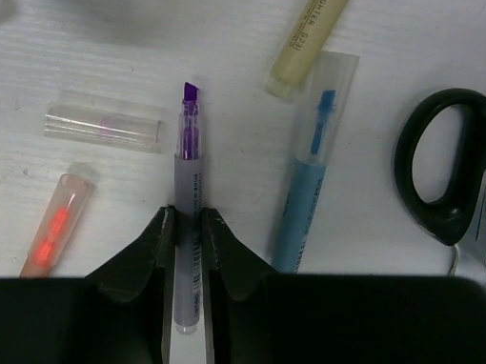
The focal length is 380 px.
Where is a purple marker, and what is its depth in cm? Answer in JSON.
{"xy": [188, 156], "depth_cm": 13.3}
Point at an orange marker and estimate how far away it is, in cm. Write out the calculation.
Pixel: (71, 192)
Edge pixels: (41, 222), (70, 236)
Size in pixels = √((70 - 41)² + (236 - 222)²) = 32 px
Real size ≈ 1.2 cm
Distance = focal length · real size / size in pixels = 380 · 1.2 / 32 = 14.2 cm
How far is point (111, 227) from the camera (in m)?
0.153
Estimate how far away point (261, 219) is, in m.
0.150
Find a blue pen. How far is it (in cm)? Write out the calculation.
Pixel: (334, 70)
Edge pixels: (295, 157), (326, 166)
Size in pixels = √((326 - 295)² + (166 - 157)²) = 32 px
Real size ≈ 1.1 cm
Distance = focal length · real size / size in pixels = 380 · 1.1 / 32 = 13.1 cm
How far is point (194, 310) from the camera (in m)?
0.157
